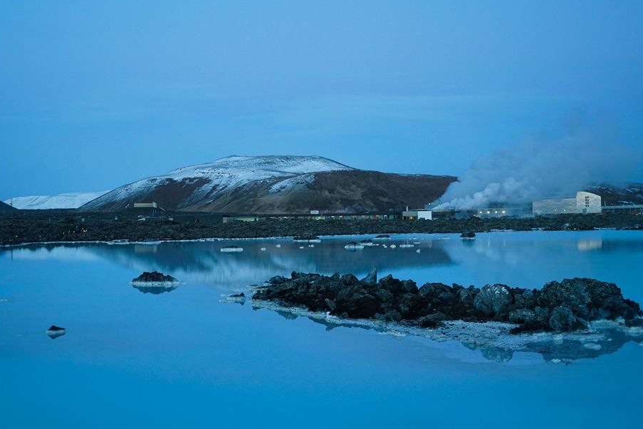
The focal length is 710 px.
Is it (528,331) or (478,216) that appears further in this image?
(478,216)

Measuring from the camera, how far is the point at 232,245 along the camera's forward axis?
34.5m

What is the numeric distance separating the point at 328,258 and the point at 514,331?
15.4 m

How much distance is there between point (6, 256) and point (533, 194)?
1922 inches

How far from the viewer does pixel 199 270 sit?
2115cm

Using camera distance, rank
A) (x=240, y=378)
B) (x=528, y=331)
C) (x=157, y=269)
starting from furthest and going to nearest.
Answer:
(x=157, y=269)
(x=528, y=331)
(x=240, y=378)

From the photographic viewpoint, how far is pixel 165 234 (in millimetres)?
43801

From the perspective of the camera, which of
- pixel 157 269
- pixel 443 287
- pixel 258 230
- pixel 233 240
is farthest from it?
pixel 258 230

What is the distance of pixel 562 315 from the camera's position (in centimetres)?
1028

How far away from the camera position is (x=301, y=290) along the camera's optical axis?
1410cm

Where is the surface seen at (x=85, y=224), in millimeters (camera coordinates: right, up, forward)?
(-17371, -758, 52085)

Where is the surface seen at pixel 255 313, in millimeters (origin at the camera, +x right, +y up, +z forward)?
(-1209, -1803, 12916)

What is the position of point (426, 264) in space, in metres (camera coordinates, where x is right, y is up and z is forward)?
(3.24, -1.55, 21.97)

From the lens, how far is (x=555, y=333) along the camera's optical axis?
10.1 meters

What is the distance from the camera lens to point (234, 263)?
23558 mm

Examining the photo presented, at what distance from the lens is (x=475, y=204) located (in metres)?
66.0

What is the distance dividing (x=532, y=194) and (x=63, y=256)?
4724cm

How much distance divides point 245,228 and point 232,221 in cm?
1397

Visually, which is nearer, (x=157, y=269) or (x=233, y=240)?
(x=157, y=269)

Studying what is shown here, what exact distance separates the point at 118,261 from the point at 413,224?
106 ft

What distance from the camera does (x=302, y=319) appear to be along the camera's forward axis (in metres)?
12.2

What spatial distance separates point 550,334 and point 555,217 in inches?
2034

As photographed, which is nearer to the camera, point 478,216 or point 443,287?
point 443,287
